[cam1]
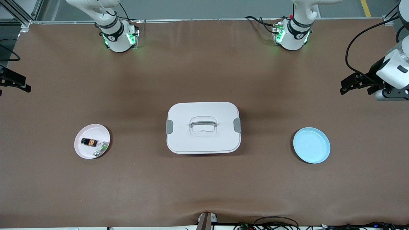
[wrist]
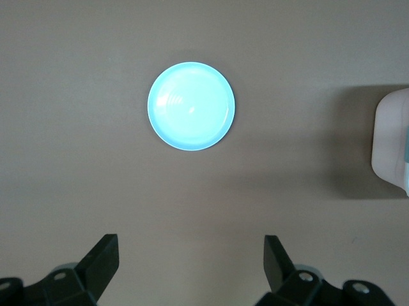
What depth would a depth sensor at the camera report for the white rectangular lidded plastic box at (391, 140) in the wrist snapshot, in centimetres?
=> 47.3 cm
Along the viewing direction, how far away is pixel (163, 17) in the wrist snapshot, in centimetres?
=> 51.1 cm
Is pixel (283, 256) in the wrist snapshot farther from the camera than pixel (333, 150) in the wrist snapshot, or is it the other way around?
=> Pixel (333, 150) in the wrist snapshot
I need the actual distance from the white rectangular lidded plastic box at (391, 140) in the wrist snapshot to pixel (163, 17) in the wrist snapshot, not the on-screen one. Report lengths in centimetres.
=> 51.7 cm
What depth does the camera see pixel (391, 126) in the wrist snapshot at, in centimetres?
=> 47.1 cm
